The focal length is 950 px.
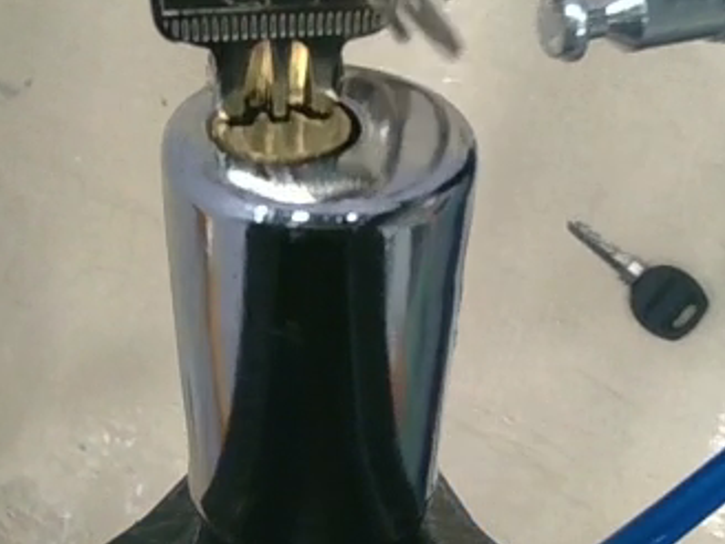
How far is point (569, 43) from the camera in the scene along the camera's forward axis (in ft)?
0.378

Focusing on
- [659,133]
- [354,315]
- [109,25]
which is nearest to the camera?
[354,315]

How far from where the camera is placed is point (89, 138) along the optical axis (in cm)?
39.8

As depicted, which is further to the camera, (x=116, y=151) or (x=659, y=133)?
(x=116, y=151)

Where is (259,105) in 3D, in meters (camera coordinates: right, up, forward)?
(-0.010, 0.016, 0.091)

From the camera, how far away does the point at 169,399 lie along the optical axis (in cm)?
40.6

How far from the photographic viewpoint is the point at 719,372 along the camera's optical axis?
1.224 ft

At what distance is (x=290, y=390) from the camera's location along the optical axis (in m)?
0.092

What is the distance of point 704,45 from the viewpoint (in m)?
0.361

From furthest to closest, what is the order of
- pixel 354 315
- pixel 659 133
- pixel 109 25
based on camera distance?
pixel 109 25 → pixel 659 133 → pixel 354 315

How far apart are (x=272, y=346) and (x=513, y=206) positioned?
0.296m

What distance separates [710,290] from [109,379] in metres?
0.252

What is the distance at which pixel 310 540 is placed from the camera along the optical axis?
9.8 cm

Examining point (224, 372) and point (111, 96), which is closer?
point (224, 372)

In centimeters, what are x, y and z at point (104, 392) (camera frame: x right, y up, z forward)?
(-11.1, -5.2, 41.0)

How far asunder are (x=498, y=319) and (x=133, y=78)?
0.586 feet

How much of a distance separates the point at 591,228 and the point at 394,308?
0.297m

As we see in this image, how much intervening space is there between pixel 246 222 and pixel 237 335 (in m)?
0.012

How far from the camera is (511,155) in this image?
37.5cm

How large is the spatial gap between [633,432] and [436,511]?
11.56 inches

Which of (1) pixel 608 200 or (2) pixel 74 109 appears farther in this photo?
(2) pixel 74 109

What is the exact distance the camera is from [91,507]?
417mm

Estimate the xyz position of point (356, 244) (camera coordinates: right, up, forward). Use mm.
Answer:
(-1, 2, 87)
